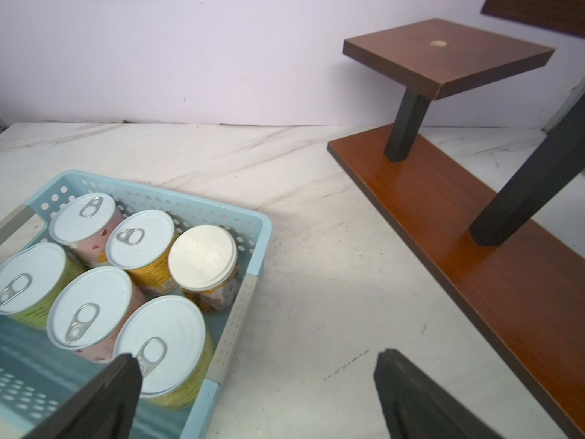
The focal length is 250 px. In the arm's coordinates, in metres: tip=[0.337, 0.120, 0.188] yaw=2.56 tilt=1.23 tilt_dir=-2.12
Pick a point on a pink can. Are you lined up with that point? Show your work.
Pink can: pixel (92, 307)
Going straight down, the gripper lands at: (271, 431)
Gap right in the picture ≈ -0.163 m
Gap up in the picture ≈ 0.078 m
Picture right, in the arm's axes = (cos(yaw), sin(yaw)) = (cos(2.56), sin(2.56)) = (-0.836, 0.549)
Picture up, in the arm's axes = (-sin(yaw), cos(yaw)) = (-0.549, -0.836)
Move = gap right * picture right + gap up * picture up = -0.163 * (-0.836, 0.549) + 0.078 * (-0.549, -0.836) = (0.093, -0.155) m
New position = tip + move = (0.337, 0.120) + (0.093, -0.155) = (0.430, -0.035) m
Distance to move = sqrt(0.093^2 + (-0.155)^2) = 0.181 m
Lined up (within 0.02 m)? 0.181 >= 0.02, so no
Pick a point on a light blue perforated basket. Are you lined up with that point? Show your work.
Light blue perforated basket: pixel (2, 361)
Going straight down, the gripper lands at: (271, 431)
Gap right in the picture ≈ -0.284 m
Gap up in the picture ≈ 0.054 m
Picture right, in the arm's axes = (cos(yaw), sin(yaw)) = (cos(2.56), sin(2.56)) = (-0.836, 0.549)
Picture up, in the arm's axes = (-sin(yaw), cos(yaw)) = (-0.549, -0.836)
Move = gap right * picture right + gap up * picture up = -0.284 * (-0.836, 0.549) + 0.054 * (-0.549, -0.836) = (0.208, -0.201) m
New position = tip + move = (0.337, 0.120) + (0.208, -0.201) = (0.545, -0.081) m
Distance to move = sqrt(0.208^2 + (-0.201)^2) = 0.289 m
Lined up (within 0.02 m)? 0.289 >= 0.02, so no
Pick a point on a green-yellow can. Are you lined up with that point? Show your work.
Green-yellow can: pixel (30, 279)
Going straight down, the gripper lands at: (271, 431)
Gap right in the picture ≈ -0.242 m
Gap up in the picture ≈ 0.108 m
Picture right, in the arm's axes = (cos(yaw), sin(yaw)) = (cos(2.56), sin(2.56)) = (-0.836, 0.549)
Picture up, in the arm's axes = (-sin(yaw), cos(yaw)) = (-0.549, -0.836)
Move = gap right * picture right + gap up * picture up = -0.242 * (-0.836, 0.549) + 0.108 * (-0.549, -0.836) = (0.143, -0.223) m
New position = tip + move = (0.337, 0.120) + (0.143, -0.223) = (0.480, -0.103) m
Distance to move = sqrt(0.143^2 + (-0.223)^2) = 0.265 m
Lined up (within 0.02 m)? 0.265 >= 0.02, so no
